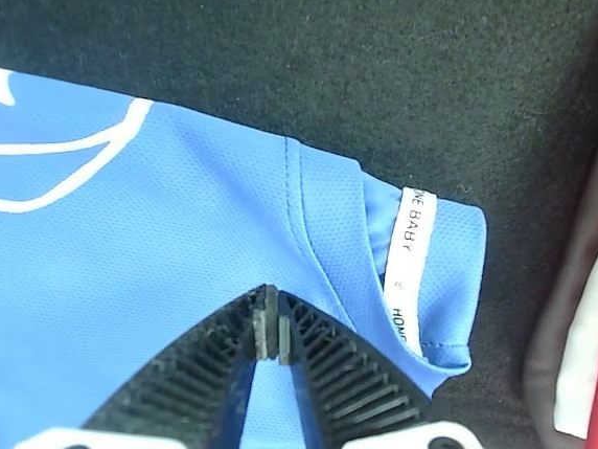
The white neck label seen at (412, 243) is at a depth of 15 cm.
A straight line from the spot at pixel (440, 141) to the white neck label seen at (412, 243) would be 4 cm long.
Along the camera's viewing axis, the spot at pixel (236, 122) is 16 cm out.
